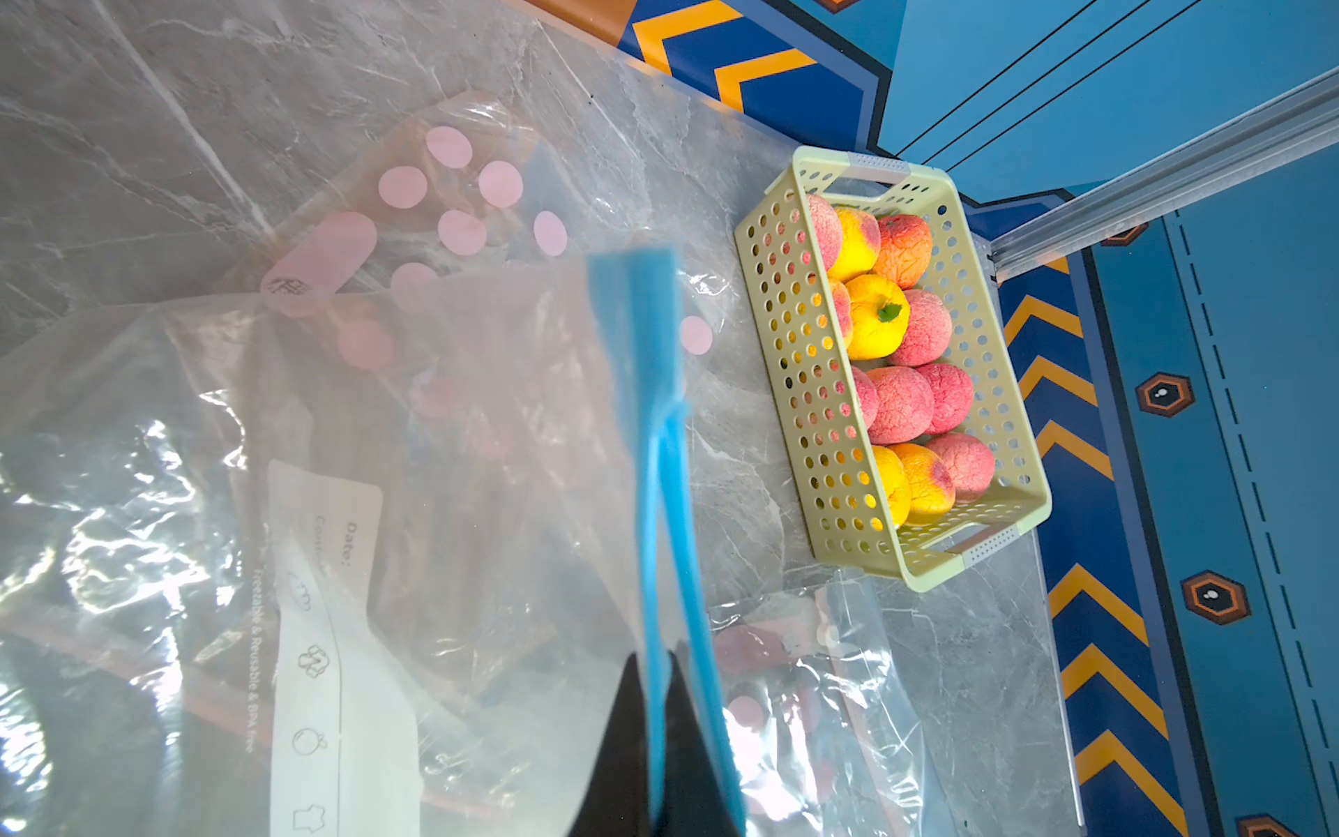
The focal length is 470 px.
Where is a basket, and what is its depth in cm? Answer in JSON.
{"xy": [848, 521], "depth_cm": 33.9}
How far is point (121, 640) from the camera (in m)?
0.192
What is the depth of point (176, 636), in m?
0.201
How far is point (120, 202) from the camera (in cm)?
21.9
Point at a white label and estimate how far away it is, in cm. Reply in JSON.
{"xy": [346, 782], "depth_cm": 21.7}
